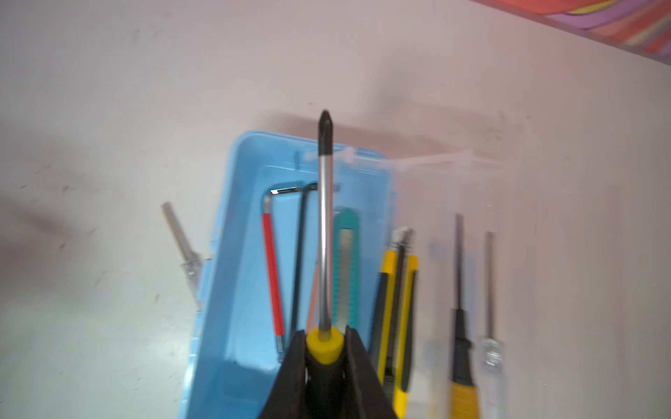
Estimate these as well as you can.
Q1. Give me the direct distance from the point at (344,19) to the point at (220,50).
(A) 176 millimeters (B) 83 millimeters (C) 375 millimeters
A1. A

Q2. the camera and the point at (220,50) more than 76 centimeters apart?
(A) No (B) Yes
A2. A

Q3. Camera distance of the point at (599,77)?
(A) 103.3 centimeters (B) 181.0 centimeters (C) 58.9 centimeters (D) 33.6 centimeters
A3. D

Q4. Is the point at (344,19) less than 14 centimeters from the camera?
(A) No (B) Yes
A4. A

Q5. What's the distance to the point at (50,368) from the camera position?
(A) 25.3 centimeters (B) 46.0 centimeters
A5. A

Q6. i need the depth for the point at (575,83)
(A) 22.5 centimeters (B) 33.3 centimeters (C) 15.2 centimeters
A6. B

